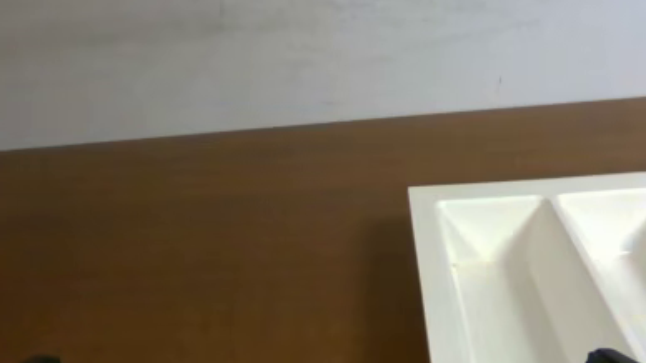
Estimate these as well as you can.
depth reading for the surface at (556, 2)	55.2 cm
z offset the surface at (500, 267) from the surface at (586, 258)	6.6 cm
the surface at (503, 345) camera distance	31.4 cm
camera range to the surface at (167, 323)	35.9 cm
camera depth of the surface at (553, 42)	57.1 cm
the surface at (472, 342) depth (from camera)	31.8 cm
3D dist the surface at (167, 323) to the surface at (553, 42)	47.4 cm
